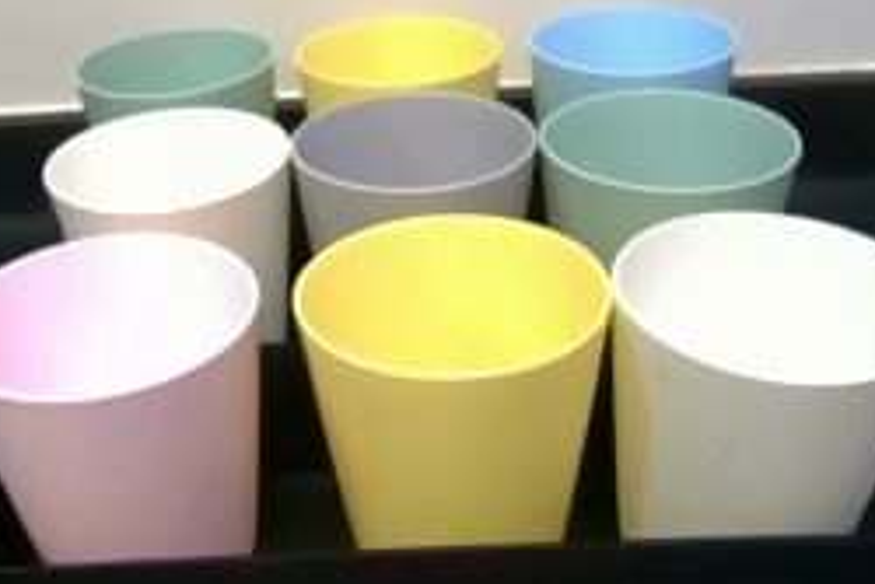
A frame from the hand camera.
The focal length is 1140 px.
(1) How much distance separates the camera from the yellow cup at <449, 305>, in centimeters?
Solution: 30.6cm
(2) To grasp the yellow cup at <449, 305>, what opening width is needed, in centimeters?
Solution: 6.3cm
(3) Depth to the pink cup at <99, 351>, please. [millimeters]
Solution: 291mm
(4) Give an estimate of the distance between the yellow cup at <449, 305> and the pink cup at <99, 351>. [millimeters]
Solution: 93mm
